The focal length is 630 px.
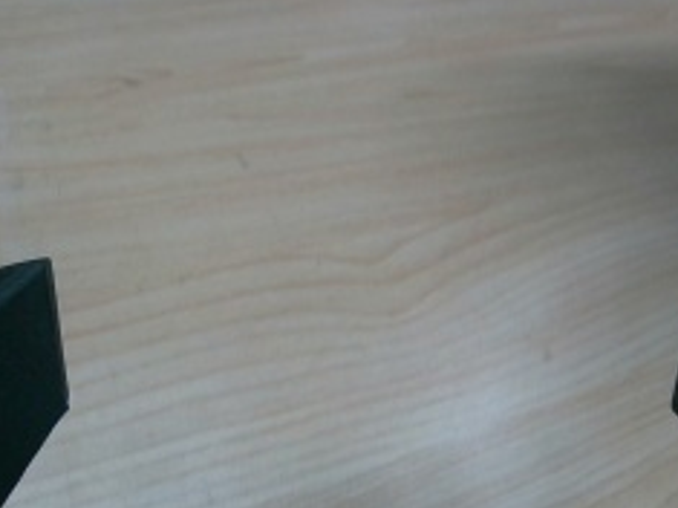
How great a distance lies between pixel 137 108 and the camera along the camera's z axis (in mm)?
292

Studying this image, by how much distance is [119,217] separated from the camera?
234 mm

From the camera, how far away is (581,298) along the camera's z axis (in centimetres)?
22.4

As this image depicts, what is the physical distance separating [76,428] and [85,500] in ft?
0.07

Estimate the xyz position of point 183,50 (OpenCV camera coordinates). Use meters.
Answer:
(-0.085, -0.111, 0.339)

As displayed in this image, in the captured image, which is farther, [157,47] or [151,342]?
[157,47]

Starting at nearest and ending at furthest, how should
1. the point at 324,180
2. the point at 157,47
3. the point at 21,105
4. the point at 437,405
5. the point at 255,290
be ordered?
the point at 437,405
the point at 255,290
the point at 324,180
the point at 21,105
the point at 157,47

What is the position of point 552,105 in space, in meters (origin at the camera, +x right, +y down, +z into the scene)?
(0.109, -0.076, 0.328)

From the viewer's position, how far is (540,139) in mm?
301

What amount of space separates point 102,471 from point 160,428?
0.02 meters

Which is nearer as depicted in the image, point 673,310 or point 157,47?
point 673,310

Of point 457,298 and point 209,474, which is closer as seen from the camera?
point 209,474

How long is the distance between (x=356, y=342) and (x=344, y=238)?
0.163 feet

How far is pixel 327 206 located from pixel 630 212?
126mm

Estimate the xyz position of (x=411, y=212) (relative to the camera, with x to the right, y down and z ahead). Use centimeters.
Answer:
(2.8, -1.6, 25.2)

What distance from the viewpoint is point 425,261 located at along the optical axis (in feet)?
0.76

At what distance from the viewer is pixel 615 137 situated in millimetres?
310

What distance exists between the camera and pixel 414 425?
0.588 ft

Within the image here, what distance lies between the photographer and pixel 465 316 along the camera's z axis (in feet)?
0.70

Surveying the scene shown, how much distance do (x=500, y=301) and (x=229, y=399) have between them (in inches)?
3.91

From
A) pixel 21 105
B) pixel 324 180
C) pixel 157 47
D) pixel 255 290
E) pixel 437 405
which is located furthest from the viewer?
pixel 157 47

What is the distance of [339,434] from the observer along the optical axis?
175 millimetres

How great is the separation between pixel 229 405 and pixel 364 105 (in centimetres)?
18.3
